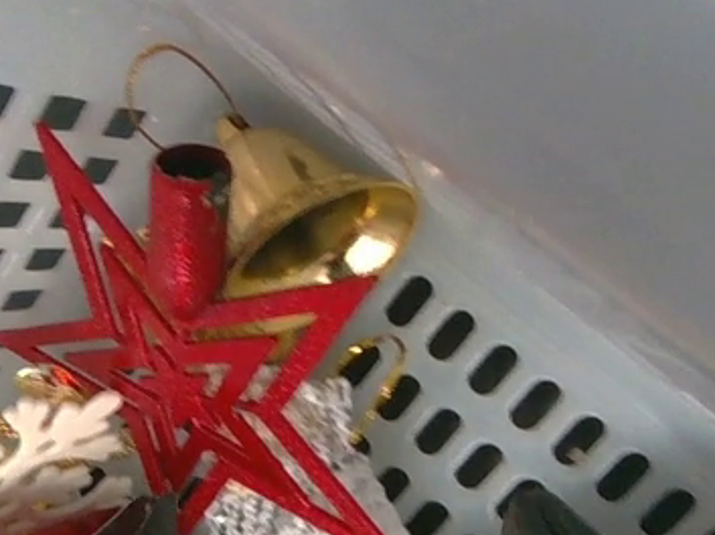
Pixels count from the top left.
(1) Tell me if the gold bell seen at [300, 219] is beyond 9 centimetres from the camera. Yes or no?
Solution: yes
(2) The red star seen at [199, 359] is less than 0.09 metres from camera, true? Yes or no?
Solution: no
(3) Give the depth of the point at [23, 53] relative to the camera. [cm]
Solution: 10.2 centimetres
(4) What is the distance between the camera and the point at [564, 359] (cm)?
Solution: 13.7 centimetres
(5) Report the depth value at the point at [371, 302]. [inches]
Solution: 5.8 inches
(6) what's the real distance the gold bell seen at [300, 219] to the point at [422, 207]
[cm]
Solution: 2.2 centimetres
